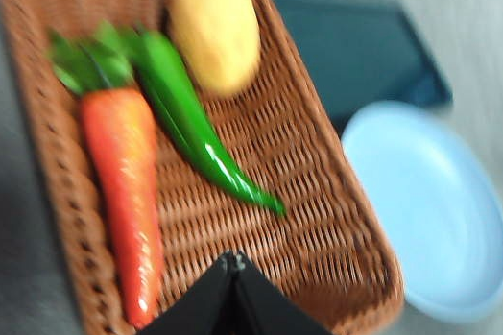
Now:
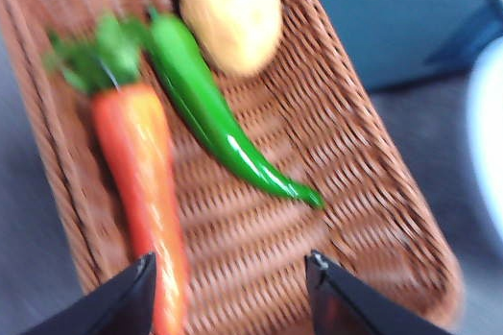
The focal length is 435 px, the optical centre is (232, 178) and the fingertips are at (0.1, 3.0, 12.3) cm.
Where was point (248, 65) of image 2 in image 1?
[227, 84]
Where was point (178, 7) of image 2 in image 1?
[166, 29]
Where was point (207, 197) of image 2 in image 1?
[181, 198]
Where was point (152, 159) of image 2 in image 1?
[138, 155]
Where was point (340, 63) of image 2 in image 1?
[305, 87]
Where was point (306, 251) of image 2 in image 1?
[267, 252]
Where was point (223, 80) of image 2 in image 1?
[200, 96]
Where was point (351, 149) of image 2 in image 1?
[313, 163]
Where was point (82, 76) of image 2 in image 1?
[77, 77]
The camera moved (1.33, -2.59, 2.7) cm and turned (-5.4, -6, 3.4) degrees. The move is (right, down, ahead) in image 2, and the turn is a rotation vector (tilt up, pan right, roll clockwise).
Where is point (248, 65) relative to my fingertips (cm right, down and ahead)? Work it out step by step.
Match in image 1: (227, 84)
Lens distortion: small
Without the rotation = (227, 84) rotated by (5.4, 6, -3.4) degrees = (266, 39)
Parallax in y = 39 - 65 = -26 px
Pixels from centre = 39 - 178 = -139 px
Depth = (focal length * move down - pixels from centre * move ahead) / parallax = (435 * (-2.59) - (-139) * 2.7) / (-26) = (-1126.65 - (-375.3)) / (-26) = -751.35 / (-26) = 28.9 cm
Right of the camera = (x - centre x) * depth / focal length = (248 - 232) * 28.9 / 435 = 1.1 cm
Down from the camera = (y - centre y) * depth / focal length = (65 - 178) * 28.9 / 435 = -7.5 cm
From the fingertips = (right, down, depth) - fingertips = (1.1, -7.5, 28.9) - (0.1, 3.0, 12.3) = (1.0, -10.5, 16.6) cm
Between the fingers? no
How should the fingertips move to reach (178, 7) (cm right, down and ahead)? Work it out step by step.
Match in image 1: (166, 29)
Lens distortion: small
Without the rotation = (166, 29) rotated by (5.4, 6, -3.4) degrees = (200, -13)
Parallax in x = 200 - 178 = 22 px
Pixels from centre = 200 - 232 = -32 px
Depth = (focal length * move right - pixels from centre * move ahead) / parallax = (435 * 1.33 - (-32) * 2.7) / 22 = (578.55 - (-86.4)) / 22 = 664.95 / 22 = 30.2 cm
Right of the camera = (x - centre x) * depth / focal length = (178 - 232) * 30.2 / 435 = -3.7 cm
Down from the camera = (y - centre y) * depth / focal length = (7 - 178) * 30.2 / 435 = -11.9 cm
From the fingertips = (right, down, depth) - fingertips = (-3.7, -11.9, 30.2) - (0.1, 3.0, 12.3) = (-3.8, -14.9, 17.9) cm
Between the fingers? no
